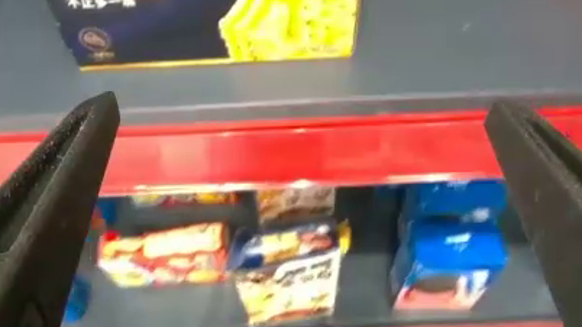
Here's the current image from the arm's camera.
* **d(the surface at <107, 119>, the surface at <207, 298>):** 20.7 in
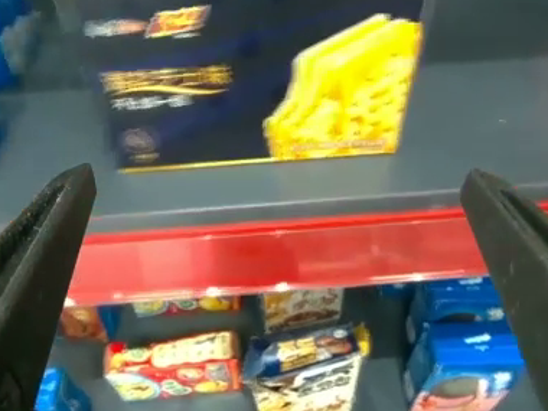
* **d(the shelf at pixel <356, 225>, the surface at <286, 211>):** 1.5 in
